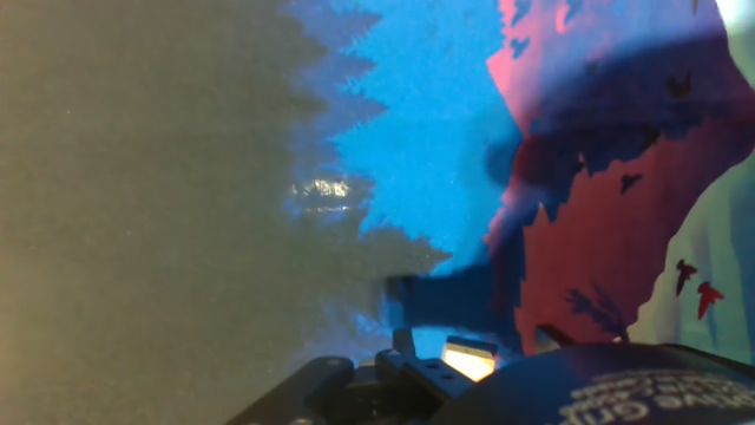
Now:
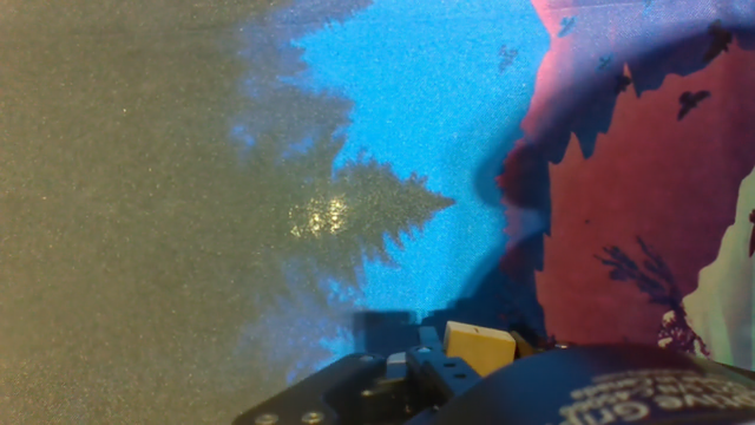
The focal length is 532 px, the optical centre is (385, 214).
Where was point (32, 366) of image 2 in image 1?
[134, 382]
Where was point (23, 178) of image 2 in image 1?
[127, 242]
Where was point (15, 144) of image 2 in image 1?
[121, 216]
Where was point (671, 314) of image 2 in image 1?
[618, 340]
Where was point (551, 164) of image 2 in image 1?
[524, 226]
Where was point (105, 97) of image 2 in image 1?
[189, 180]
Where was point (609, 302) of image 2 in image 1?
[570, 331]
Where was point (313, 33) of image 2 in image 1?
[344, 131]
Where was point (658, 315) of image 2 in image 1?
[608, 341]
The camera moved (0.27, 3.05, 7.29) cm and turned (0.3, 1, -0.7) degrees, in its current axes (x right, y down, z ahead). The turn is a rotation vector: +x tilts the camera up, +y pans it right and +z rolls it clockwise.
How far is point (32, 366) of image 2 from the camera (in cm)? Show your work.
Same point in image 1: (134, 382)
Lens distortion: small
With the camera's turn undone = (134, 382) rotated by (-0.3, -1, 0.7) degrees = (120, 383)
Shift in x = 120 − 32 = 88 px
Pixels from centre = 120 − 385 = -265 px
Depth = (focal length × move right − pixels from centre × move ahead) / shift = (532 × 0.27 − (-265) × 7.29) / 88 = (143.64 − (-1931.85)) / 88 = 2075.49 / 88 = 23.6 cm
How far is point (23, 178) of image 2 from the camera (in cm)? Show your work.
Same point in image 1: (127, 242)
Lens distortion: small
With the camera's turn undone = (127, 242) rotated by (-0.3, -1, 0.7) degrees = (115, 242)
Shift in x = 115 − 23 = 92 px
Pixels from centre = 115 − 385 = -270 px
Depth = (focal length × move right − pixels from centre × move ahead) / shift = (532 × 0.27 − (-270) × 7.29) / 92 = (143.64 − (-1968.3)) / 92 = 2111.94 / 92 = 23.0 cm
